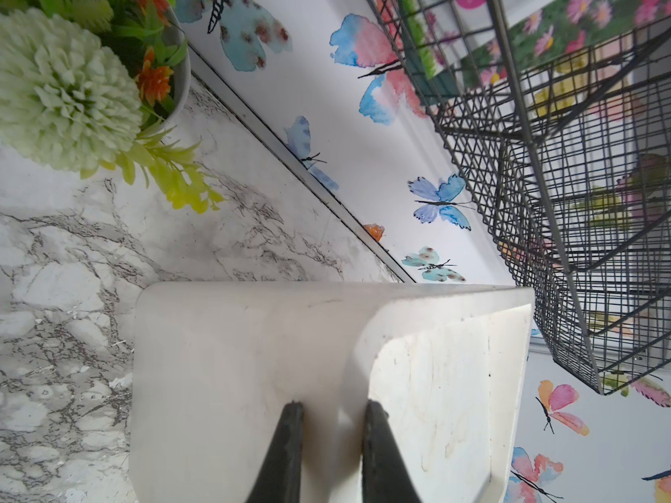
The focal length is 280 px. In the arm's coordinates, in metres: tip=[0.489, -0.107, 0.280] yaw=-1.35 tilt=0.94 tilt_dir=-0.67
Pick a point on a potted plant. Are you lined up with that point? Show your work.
Potted plant: pixel (77, 70)
Where the gripper would land if lowered vertically: (320, 416)
Gap right in the picture ≈ -0.058 m
Gap up in the picture ≈ 0.130 m
Picture right, in the arm's axes = (cos(yaw), sin(yaw)) = (cos(-1.35), sin(-1.35)) = (0.219, -0.976)
Picture up, in the arm's axes = (-sin(yaw), cos(yaw)) = (0.976, 0.219)
Move = gap right × picture right + gap up × picture up = -0.058 × (0.219, -0.976) + 0.130 × (0.976, 0.219) = (0.114, 0.085) m
New position = tip + move = (0.489, -0.107) + (0.114, 0.085) = (0.603, -0.022) m
Length of the move = √(0.114² + 0.085²) = 0.142 m
Lined up (within 0.02 m)? 0.142 ≥ 0.02, so no
